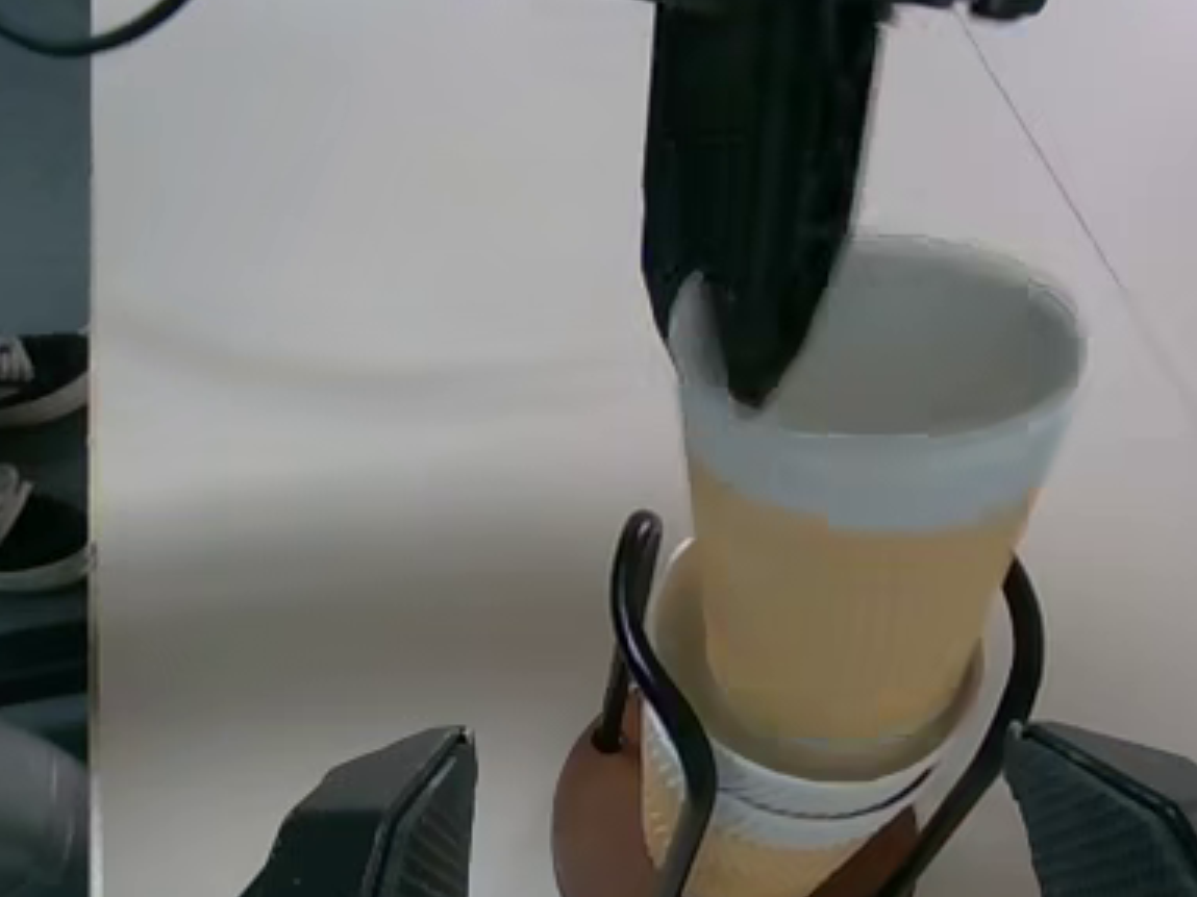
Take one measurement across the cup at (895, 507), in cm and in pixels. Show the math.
Actual size ~ 9.2 cm
Endpoints: (864, 238), (922, 731)
Apparent size = sqrt((922 - 864)**2 + (731 - 238)**2) = 496 px
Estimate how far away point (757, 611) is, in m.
0.216
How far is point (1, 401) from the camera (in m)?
1.225
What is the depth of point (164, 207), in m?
0.466
